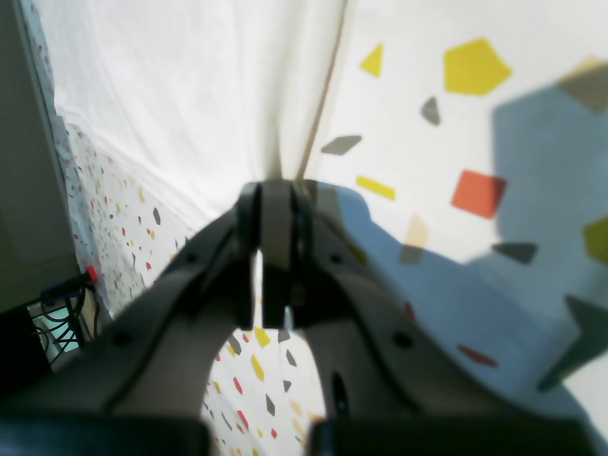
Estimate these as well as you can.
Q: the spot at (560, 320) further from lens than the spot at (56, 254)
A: No
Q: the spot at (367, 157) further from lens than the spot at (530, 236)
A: Yes
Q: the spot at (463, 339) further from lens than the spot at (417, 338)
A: Yes
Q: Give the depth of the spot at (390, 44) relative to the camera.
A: 9.8 cm
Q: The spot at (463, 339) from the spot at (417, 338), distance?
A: 4.8 cm
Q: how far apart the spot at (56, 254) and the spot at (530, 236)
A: 83.8 cm
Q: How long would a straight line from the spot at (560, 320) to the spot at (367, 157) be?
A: 6.6 cm
